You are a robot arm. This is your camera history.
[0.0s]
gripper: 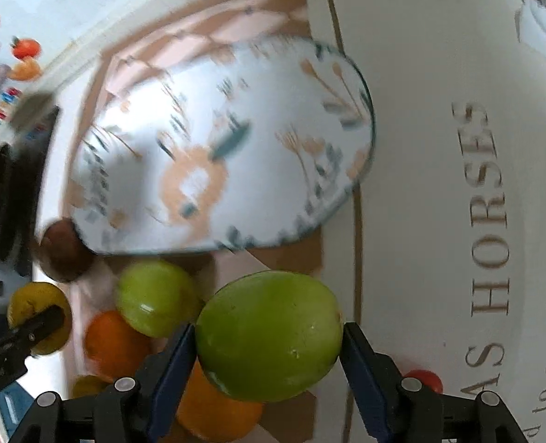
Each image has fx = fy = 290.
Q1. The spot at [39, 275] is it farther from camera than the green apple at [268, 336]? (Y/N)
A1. Y.

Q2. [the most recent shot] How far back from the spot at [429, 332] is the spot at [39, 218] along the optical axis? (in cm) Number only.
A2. 16.7

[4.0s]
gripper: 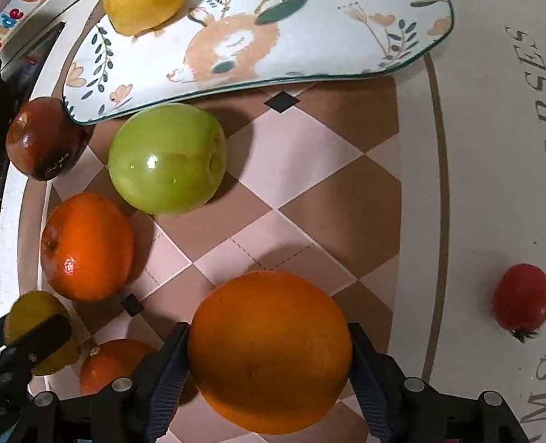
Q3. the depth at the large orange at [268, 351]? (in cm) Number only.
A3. 7.8

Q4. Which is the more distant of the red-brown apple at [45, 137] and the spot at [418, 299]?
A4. red-brown apple at [45, 137]

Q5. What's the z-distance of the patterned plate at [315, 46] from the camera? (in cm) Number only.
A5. 13.6

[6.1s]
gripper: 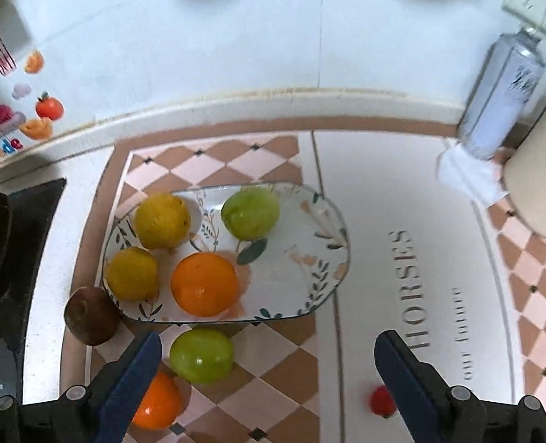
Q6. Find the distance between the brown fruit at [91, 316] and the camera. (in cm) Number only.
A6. 23.5

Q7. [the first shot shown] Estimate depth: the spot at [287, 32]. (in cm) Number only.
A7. 21.2

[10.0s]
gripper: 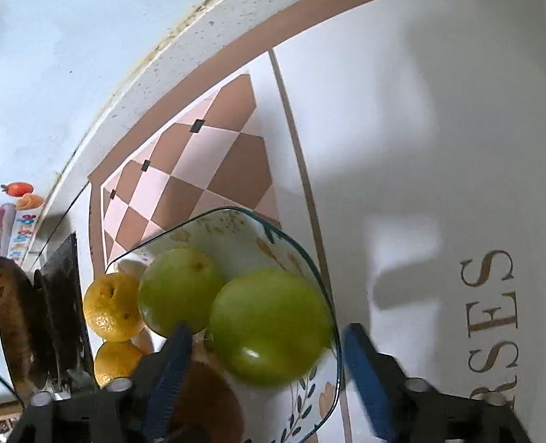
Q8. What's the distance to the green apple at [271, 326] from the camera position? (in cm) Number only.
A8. 9.3

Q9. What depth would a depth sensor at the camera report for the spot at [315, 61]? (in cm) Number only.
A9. 16.5

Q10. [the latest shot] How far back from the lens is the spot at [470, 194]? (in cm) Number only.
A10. 11.3

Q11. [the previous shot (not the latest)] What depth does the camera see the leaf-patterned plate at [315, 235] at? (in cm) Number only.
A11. 30.7

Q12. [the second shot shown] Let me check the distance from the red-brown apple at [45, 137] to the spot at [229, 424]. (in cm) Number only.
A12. 22.1

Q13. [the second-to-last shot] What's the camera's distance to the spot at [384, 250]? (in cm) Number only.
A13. 30.6

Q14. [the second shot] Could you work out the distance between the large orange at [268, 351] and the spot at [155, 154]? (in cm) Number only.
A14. 8.3

